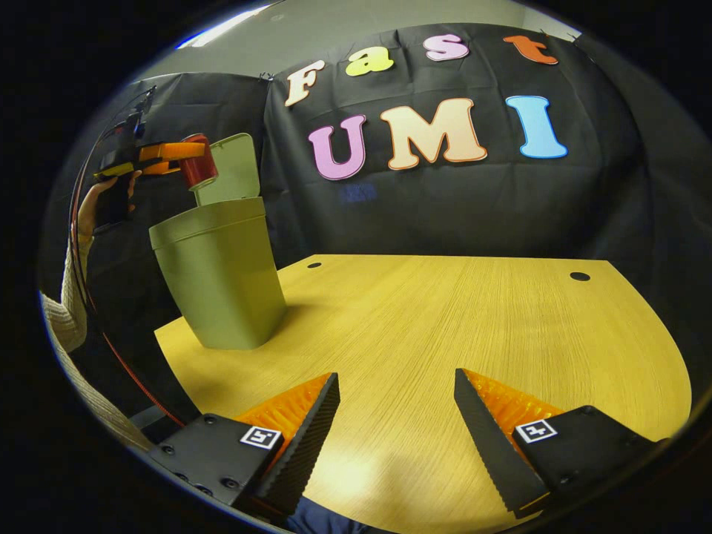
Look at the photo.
spatial distance the point at (271, 179) to the open garbage bin at (218, 282) (inches): 38
the open garbage bin at (218, 282) distance from viewpoint (inches): 14
camera range to the wooden desktop at (454, 326) (inches): 15
the point at (417, 130) depth beyond the point at (248, 153) (inches): 11
the point at (331, 296) or the point at (271, 179) farther away: point at (271, 179)
farther from camera (the point at (398, 268) vs the point at (491, 323)): point at (398, 268)
the point at (315, 391) depth value (inches): 5
point-to-point distance the point at (315, 391)–the wooden desktop at (454, 326) (inches): 13
